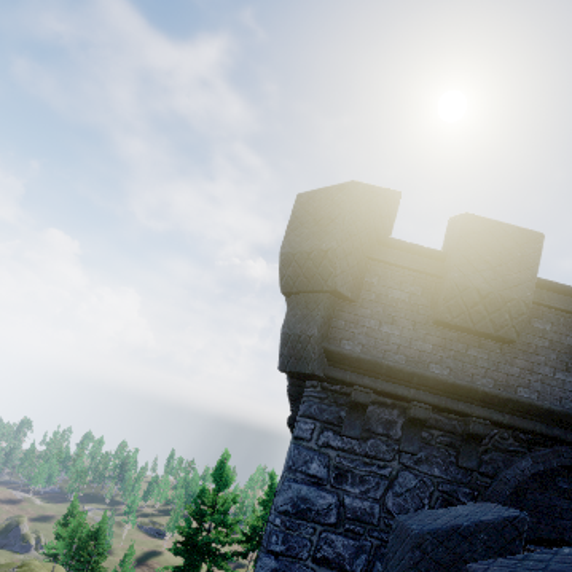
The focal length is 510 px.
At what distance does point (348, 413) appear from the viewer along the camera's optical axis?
26.9 ft

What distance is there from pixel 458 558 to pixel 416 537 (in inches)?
20.3

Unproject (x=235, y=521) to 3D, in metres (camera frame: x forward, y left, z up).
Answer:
(32.13, 3.39, -15.78)

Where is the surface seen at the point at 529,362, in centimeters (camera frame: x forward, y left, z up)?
(802, -402, -128)

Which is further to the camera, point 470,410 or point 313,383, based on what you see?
point 313,383

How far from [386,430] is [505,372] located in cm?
218

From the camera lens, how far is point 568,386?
787 centimetres

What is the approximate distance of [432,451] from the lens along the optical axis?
8.05 metres

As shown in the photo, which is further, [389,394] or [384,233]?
[384,233]

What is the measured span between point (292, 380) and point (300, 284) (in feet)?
6.27

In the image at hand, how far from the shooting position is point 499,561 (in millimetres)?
3609

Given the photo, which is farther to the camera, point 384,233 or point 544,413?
point 384,233

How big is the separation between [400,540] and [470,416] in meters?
2.82

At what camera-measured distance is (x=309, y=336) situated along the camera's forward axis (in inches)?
322

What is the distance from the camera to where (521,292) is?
7850 millimetres

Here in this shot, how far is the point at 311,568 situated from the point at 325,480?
55.1 inches

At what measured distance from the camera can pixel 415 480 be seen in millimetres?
7909

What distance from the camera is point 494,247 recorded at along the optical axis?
319 inches

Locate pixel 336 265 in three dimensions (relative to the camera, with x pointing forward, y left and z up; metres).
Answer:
(8.12, -0.82, 0.26)

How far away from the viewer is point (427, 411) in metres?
7.94

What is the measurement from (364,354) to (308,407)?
1351mm
